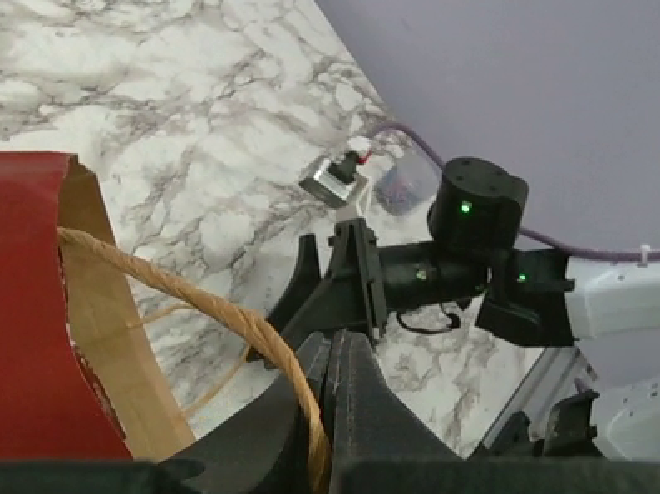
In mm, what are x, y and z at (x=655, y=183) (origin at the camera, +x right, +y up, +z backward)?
(403, 78, -784)

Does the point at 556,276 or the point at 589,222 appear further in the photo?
the point at 589,222

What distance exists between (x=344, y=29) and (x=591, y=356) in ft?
1.936

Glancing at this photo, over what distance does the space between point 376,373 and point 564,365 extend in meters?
0.849

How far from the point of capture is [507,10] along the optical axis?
824 mm

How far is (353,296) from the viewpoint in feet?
1.603

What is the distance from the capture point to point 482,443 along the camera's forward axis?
0.711 metres

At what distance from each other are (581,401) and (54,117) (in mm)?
547

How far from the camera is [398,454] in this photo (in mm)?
77

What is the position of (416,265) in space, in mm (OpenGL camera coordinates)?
(71, -15, -530)

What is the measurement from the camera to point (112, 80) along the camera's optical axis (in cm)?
62.3

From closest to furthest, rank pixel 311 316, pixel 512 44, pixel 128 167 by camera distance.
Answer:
pixel 311 316
pixel 128 167
pixel 512 44

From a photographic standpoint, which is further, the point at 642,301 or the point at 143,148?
the point at 143,148

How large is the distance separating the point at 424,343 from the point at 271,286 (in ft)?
0.668

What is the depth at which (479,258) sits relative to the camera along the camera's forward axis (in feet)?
1.727

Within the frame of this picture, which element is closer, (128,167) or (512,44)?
(128,167)

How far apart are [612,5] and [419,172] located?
297 mm

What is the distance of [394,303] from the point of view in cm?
52.8

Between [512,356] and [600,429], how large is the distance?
0.249m

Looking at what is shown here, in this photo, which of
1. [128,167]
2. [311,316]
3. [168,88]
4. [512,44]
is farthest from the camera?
[512,44]

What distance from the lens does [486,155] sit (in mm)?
900

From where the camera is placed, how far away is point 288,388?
0.106 m

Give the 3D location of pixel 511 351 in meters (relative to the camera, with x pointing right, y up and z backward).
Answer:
(0.235, -0.136, -0.828)
